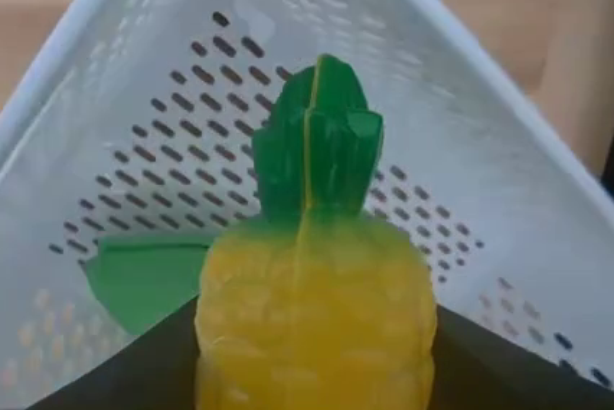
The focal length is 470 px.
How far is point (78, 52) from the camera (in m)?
0.138
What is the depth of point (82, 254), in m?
0.172
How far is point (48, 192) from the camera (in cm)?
15.9
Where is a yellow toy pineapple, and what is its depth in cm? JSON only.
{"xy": [317, 319], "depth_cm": 7.1}
